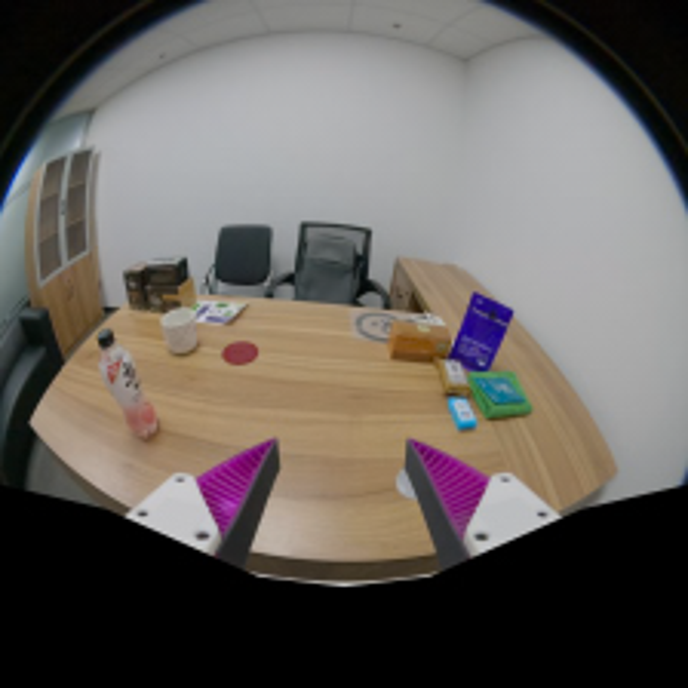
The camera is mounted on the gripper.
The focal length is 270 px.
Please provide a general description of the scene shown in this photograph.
The photograph shows a wooden table in a white-walled office, with a bottle, a white cup and several packaged items arranged on it. Two dark chairs stand on the far side of the table, and a tall cabinet is visible on the left. The two jaws of a gripper, with magenta ribbed inner surfaces, extend into the foreground.

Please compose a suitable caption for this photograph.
A gripper faces a wooden office table set with a bottle, a cup and assorted packages.

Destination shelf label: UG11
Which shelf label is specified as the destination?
The specified destination shelf label is UG11.

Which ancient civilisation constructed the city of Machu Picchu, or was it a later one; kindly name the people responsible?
Machu Picchu was constructed by the Inca in the fifteenth century.

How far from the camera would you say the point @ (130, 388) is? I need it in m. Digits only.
0.312

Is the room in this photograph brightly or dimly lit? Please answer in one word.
Brightly

